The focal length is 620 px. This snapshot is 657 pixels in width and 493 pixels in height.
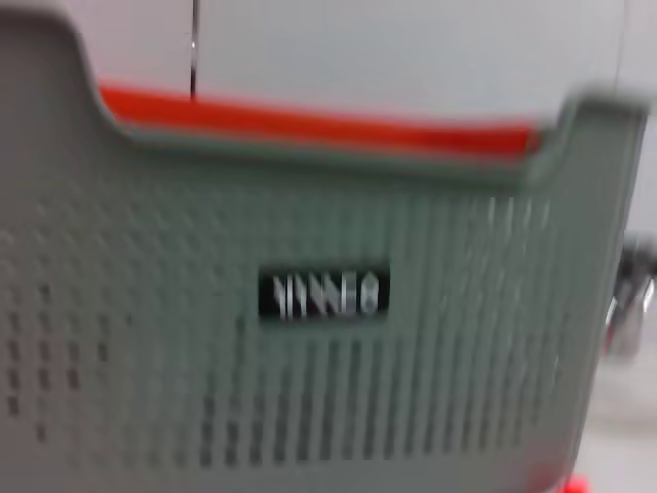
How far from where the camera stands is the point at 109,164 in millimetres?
226

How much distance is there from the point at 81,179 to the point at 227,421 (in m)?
0.111

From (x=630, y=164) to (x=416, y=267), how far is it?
12.7 cm

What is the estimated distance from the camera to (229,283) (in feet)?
0.810

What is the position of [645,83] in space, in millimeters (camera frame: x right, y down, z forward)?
(314, -162, 613)

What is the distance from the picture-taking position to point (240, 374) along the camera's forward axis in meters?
0.255

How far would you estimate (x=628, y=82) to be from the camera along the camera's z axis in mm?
606

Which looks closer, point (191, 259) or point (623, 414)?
point (191, 259)

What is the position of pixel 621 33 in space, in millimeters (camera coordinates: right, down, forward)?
(282, -204, 594)

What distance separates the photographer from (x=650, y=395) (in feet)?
1.444

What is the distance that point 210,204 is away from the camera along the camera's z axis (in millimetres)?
239

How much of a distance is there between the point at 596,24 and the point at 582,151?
35.7 cm

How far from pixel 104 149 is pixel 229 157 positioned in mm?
44

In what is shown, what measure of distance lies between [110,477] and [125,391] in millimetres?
35

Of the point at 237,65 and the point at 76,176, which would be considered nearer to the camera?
the point at 76,176

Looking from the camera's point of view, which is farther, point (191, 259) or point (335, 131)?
point (335, 131)

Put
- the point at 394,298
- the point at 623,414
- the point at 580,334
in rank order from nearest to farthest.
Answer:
the point at 394,298 < the point at 580,334 < the point at 623,414

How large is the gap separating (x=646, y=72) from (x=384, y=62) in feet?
0.906

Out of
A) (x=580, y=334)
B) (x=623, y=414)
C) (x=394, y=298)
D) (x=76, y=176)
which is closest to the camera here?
(x=76, y=176)

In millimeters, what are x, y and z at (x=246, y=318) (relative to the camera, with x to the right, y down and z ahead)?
(-30, 28, 251)

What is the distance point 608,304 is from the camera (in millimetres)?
325

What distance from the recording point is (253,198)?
244 millimetres

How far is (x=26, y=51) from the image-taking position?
211 mm
